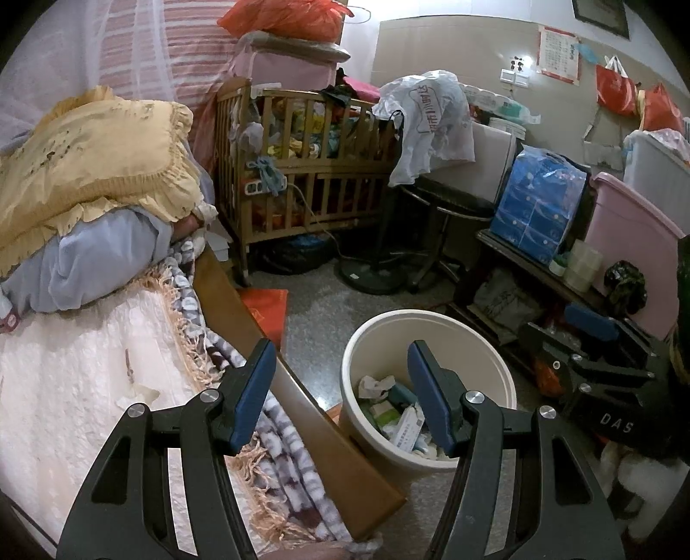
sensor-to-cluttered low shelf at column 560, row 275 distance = 671 millimetres
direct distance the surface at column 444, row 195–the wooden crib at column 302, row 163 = 594 millimetres
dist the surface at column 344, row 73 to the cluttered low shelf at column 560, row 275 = 1814 millimetres
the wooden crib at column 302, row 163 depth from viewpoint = 985 millimetres
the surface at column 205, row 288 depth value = 409 millimetres
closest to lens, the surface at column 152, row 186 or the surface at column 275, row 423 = the surface at column 275, row 423
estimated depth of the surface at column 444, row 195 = 1001 millimetres
